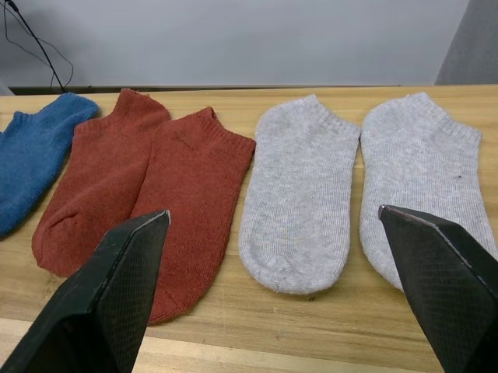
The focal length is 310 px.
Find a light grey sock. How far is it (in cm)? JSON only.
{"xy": [294, 225], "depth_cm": 22.6}
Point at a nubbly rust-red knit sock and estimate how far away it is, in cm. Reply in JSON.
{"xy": [96, 194], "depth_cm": 25.1}
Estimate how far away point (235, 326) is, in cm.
20.1
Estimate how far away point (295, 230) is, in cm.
22.3
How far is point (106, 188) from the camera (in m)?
0.258
